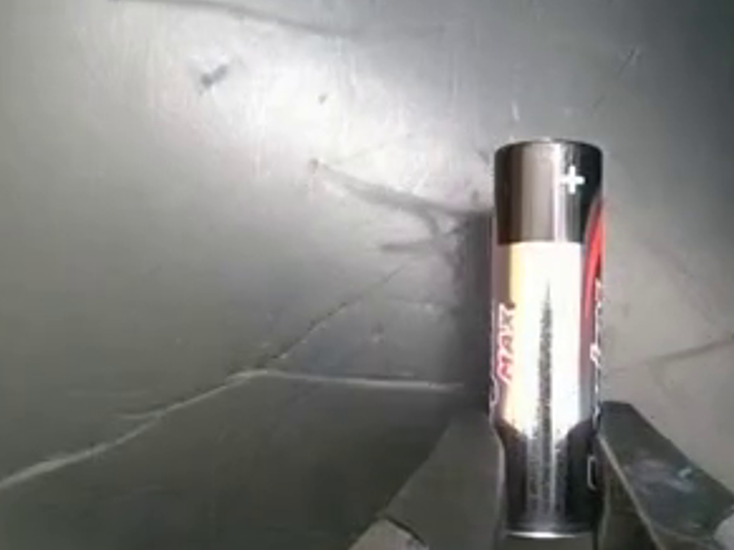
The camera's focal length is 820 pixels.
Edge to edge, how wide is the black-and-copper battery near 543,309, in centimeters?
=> The black-and-copper battery near 543,309: about 1.4 cm.
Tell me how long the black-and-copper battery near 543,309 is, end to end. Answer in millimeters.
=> Roughly 52 mm at its longest.
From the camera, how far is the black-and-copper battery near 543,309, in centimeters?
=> Somewhere near 10.6 cm.
